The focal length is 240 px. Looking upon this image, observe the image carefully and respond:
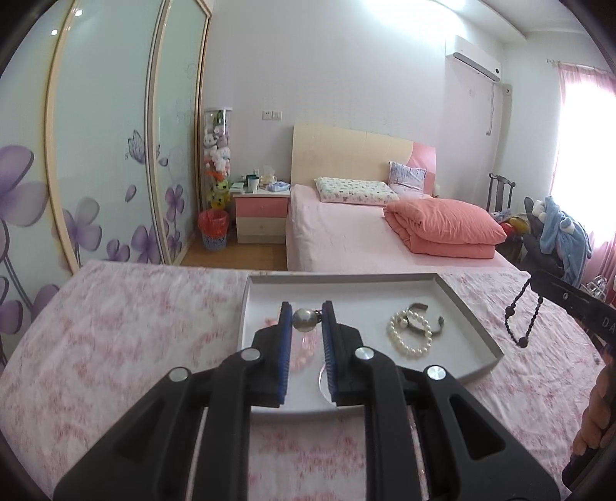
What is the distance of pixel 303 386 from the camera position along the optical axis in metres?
0.224

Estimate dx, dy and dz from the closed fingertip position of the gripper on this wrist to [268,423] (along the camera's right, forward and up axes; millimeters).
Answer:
(-36, 47, -127)

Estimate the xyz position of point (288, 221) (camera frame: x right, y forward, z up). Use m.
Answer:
(-0.145, 1.818, 0.233)

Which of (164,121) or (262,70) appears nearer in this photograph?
(164,121)

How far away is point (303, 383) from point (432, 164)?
254.1 cm

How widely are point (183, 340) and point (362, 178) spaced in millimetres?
2162

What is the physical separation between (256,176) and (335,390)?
209.7cm

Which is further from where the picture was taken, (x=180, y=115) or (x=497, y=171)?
(x=497, y=171)

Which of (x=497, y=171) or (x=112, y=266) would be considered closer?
(x=112, y=266)

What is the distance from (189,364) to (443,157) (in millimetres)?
2810

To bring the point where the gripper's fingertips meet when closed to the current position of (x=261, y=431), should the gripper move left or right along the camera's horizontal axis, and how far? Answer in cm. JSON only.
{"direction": "left", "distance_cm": 4.3}

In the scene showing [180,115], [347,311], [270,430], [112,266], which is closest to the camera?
[270,430]

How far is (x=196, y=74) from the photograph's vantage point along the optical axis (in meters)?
1.482

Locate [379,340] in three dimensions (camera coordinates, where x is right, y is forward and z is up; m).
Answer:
(0.096, 0.288, -0.117)

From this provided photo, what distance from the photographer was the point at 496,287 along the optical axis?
412 millimetres

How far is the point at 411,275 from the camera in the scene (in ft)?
1.249

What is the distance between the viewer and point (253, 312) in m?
0.316

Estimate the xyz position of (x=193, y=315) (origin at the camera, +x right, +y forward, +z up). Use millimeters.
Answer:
(-159, 298, -90)

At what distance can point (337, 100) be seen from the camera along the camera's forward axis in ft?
6.041

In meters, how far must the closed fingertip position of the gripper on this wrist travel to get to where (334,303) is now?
0.226

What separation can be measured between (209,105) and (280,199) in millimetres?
1146

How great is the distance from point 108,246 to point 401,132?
2517 millimetres

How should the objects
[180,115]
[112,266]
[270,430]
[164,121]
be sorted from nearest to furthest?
[270,430] → [112,266] → [164,121] → [180,115]

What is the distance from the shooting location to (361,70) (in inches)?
66.86

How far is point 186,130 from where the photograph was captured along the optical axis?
61.83 inches

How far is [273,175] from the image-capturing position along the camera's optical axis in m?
1.991

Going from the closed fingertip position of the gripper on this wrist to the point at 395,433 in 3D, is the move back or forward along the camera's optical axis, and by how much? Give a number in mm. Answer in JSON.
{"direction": "back", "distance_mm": 89}
